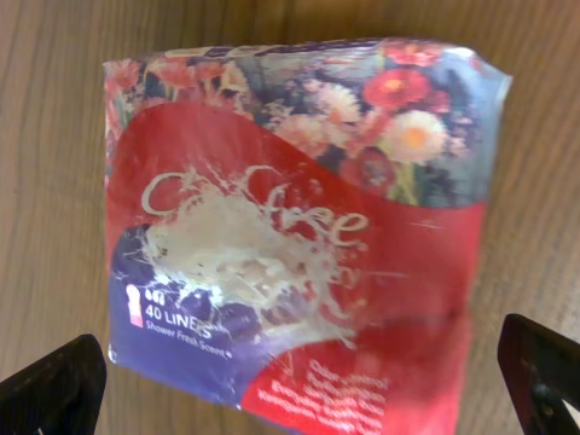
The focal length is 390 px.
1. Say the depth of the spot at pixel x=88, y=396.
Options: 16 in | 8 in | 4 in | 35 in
4 in
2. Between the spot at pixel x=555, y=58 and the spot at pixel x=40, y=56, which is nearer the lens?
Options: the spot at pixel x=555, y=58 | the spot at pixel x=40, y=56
the spot at pixel x=555, y=58
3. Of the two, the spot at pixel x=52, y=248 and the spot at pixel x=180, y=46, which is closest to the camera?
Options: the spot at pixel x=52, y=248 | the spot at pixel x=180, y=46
the spot at pixel x=180, y=46
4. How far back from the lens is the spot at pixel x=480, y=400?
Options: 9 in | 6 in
6 in
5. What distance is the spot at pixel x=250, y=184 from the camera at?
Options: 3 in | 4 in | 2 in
4 in
